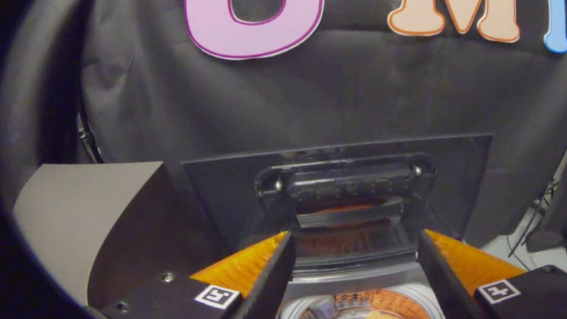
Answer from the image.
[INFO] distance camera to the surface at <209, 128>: 20.5 in.
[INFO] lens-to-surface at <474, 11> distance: 10.0 in.
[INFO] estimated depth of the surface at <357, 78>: 15.4 in.
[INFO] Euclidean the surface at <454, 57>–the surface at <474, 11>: 4.5 in.
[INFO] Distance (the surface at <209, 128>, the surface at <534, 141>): 33.8 in.
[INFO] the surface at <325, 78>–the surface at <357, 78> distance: 2.2 in.
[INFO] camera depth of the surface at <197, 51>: 16.8 in.
